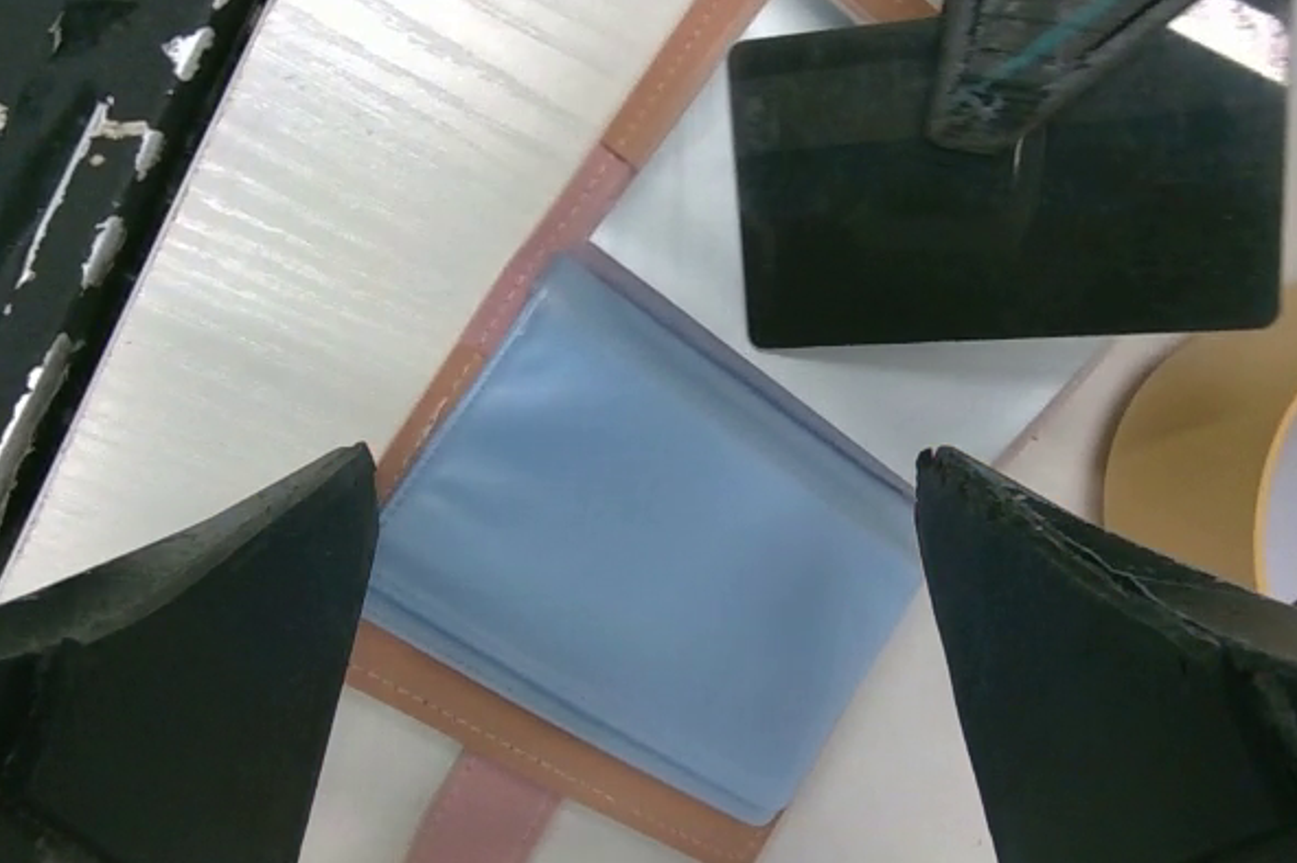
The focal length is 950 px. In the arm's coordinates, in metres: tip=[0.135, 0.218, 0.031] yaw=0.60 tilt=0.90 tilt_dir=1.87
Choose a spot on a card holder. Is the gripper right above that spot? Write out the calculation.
Card holder: pixel (647, 539)
Going straight down, the gripper lands at: (596, 444)
Offset right in the picture ≈ 0.010 m
Offset up in the picture ≈ -0.019 m
Picture right, in the arm's axes = (cos(yaw), sin(yaw)) = (cos(0.60), sin(0.60)) = (0.825, 0.565)
Picture up, in the arm's axes = (-sin(yaw), cos(yaw)) = (-0.565, 0.825)
Move = offset right × picture right + offset up × picture up = 0.010 × (0.825, 0.565) + (-0.019) × (-0.565, 0.825) = (0.019, -0.010) m
New position = tip + move = (0.135, 0.218) + (0.019, -0.010) = (0.154, 0.208) m
Length of the move = √(0.019² + (-0.010)²) = 0.021 m
Lined up (within 0.02 m)? 0.021 ≥ 0.02, so no
